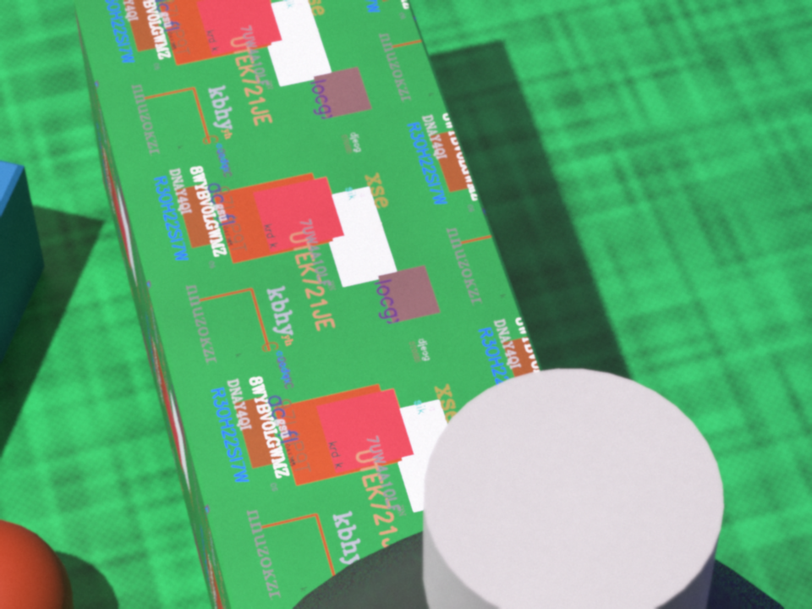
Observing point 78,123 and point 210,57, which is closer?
point 210,57

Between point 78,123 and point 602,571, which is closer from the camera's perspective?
point 602,571

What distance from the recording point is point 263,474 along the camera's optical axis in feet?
1.78

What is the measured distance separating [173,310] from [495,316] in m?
0.07

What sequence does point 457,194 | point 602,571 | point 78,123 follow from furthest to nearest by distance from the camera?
point 78,123, point 457,194, point 602,571

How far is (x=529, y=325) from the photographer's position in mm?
651

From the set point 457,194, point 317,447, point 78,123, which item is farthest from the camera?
point 78,123

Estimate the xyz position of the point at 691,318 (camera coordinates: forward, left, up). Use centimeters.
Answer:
(65.2, -7.1, -0.3)

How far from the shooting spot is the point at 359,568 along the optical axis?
324 mm

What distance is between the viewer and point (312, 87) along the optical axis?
602 mm

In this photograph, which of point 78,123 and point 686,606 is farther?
point 78,123

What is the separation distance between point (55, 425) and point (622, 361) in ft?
0.46

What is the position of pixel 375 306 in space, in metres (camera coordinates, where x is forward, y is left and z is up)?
(0.566, 0.007, 0.000)

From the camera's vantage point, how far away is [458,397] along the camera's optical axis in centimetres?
55.2

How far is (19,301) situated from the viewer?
647 mm

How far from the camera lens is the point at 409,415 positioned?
55.0 centimetres

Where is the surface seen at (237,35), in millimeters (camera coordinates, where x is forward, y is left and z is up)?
(611, 40, 63)

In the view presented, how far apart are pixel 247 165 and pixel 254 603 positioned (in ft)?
0.37

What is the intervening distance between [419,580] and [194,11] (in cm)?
35.5

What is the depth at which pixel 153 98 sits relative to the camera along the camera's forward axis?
1.969 ft

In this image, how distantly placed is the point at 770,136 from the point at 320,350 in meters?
0.18

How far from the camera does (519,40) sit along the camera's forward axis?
705 mm

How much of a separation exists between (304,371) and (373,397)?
16mm
